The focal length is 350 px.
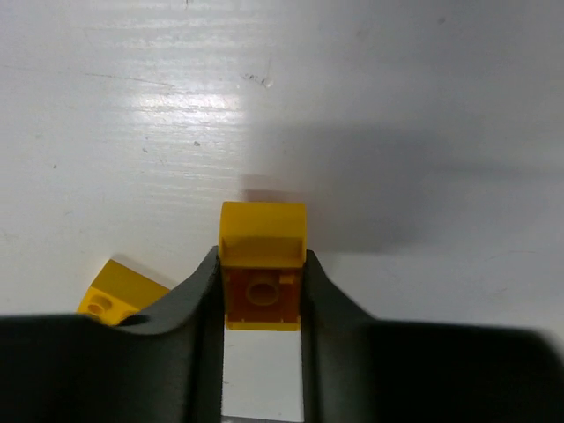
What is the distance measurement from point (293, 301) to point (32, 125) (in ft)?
0.411

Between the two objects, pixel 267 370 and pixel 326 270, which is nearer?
pixel 326 270

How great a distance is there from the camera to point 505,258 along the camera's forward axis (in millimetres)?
154

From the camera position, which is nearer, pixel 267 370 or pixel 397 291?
pixel 397 291

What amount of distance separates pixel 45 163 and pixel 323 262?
0.130 meters

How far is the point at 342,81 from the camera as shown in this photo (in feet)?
0.387

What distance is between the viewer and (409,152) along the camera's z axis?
13.0 cm

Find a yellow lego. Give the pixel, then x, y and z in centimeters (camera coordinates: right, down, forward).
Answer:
(262, 265), at (-0.7, 1.9, 12.5)

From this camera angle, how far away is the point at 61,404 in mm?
40

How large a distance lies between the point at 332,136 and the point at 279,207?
33 mm

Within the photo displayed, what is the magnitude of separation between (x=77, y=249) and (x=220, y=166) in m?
0.092

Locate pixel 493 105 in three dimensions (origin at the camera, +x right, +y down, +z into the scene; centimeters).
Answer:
(7.4, -3.8, 11.8)

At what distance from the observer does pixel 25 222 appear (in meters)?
0.165

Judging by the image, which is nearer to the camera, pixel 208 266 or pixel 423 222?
pixel 208 266

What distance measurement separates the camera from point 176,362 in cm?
7.0

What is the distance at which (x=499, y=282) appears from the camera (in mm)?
162

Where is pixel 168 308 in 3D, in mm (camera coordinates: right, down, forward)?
(-27, 23, 83)

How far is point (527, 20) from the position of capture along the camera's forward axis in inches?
4.09
